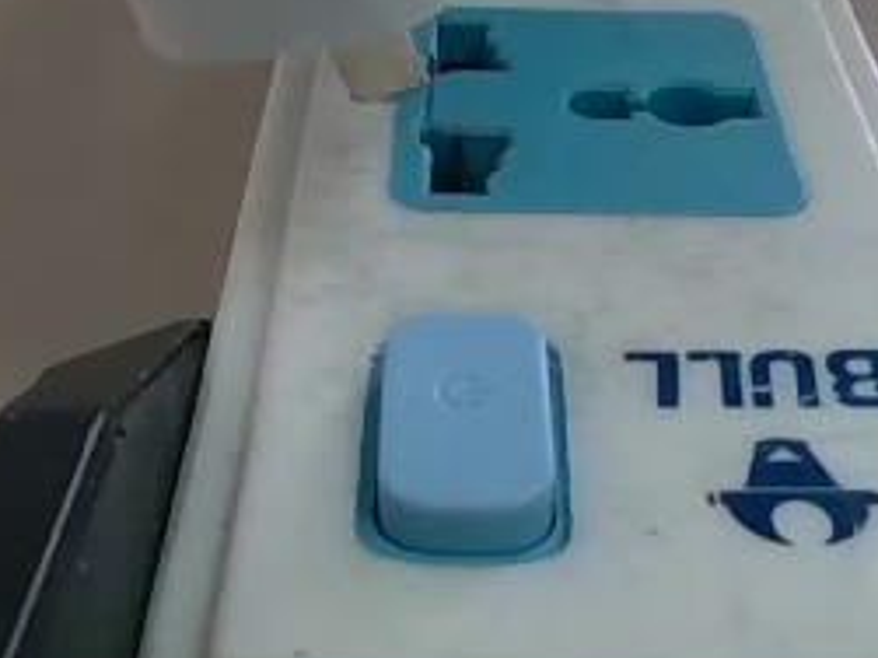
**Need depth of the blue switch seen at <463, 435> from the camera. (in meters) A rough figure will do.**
I'd estimate 0.08 meters.

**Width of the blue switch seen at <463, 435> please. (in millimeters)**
Roughly 11 millimeters.

